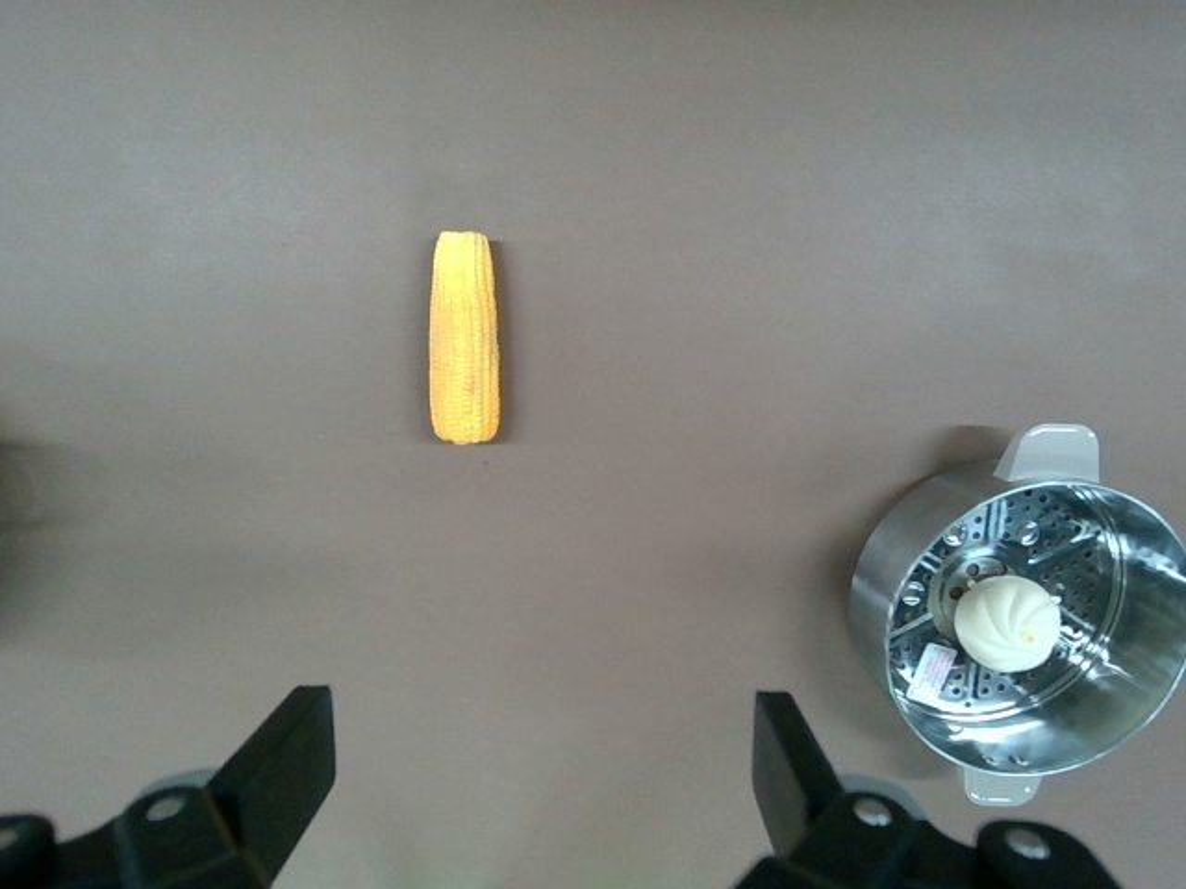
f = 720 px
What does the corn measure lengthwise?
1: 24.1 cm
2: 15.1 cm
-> 2
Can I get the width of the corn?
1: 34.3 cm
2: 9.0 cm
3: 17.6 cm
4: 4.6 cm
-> 4
